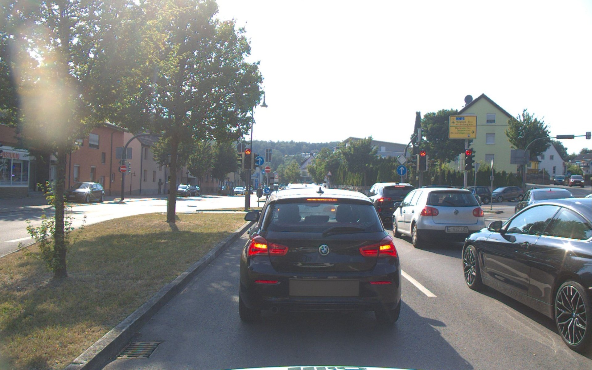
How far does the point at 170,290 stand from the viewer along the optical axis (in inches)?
257

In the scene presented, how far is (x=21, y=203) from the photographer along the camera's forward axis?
103ft

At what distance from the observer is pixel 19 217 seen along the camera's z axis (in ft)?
69.9

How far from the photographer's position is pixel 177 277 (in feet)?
24.2

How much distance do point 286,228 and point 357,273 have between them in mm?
804

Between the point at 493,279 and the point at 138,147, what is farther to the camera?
the point at 138,147

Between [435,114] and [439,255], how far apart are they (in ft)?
151

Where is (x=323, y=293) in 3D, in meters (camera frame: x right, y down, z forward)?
(0.22, 1.03, 4.83)

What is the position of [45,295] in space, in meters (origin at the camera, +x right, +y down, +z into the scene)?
(-3.12, 1.32, 6.08)

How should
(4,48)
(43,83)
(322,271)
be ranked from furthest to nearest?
(43,83), (4,48), (322,271)

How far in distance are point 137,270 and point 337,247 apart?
4.09 meters

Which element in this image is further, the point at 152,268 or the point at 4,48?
the point at 152,268

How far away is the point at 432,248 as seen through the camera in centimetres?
1220

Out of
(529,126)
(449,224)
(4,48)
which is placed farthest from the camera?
(529,126)

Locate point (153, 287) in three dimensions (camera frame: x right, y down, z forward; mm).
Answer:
(-1985, 1344, 6682)

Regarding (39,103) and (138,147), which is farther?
(138,147)

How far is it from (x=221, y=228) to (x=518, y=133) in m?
51.2

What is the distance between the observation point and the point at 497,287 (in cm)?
718

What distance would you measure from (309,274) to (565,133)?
54.9 m

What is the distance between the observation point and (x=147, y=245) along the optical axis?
11317 millimetres

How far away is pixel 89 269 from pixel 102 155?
4554 cm

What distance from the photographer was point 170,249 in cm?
1034

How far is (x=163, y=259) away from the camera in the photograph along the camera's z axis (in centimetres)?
891
